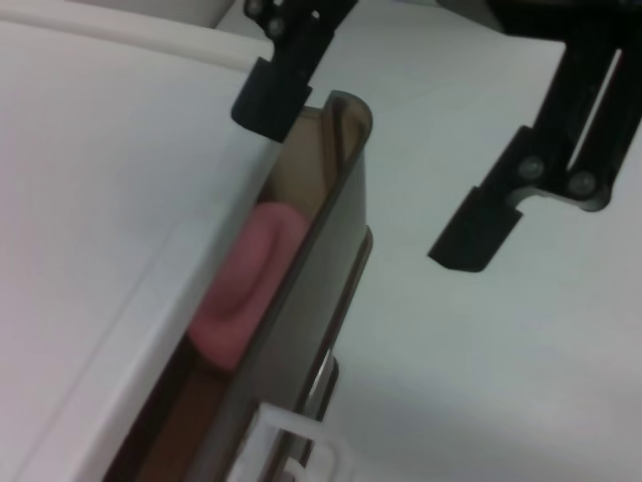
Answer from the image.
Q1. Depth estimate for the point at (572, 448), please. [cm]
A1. 35.0

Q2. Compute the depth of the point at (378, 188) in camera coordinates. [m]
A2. 0.440

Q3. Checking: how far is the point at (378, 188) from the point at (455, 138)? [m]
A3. 0.070

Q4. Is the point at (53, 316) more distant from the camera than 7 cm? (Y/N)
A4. Y

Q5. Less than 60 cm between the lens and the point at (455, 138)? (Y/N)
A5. Y

